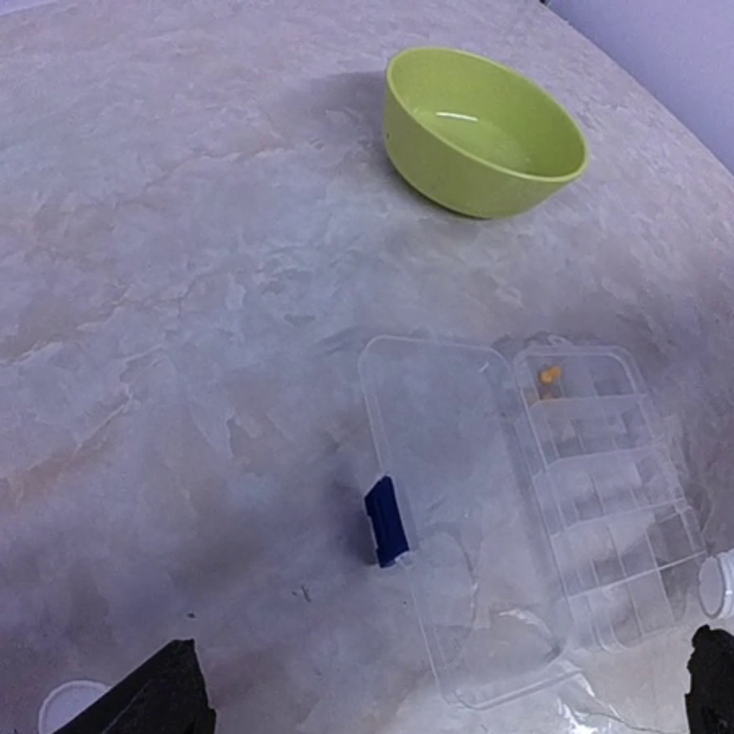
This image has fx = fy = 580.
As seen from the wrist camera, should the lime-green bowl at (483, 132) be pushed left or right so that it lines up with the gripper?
Left.
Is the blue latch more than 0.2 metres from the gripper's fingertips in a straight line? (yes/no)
No.
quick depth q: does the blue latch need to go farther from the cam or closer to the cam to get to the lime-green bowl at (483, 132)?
Farther.
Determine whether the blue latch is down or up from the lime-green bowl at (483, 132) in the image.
Down.
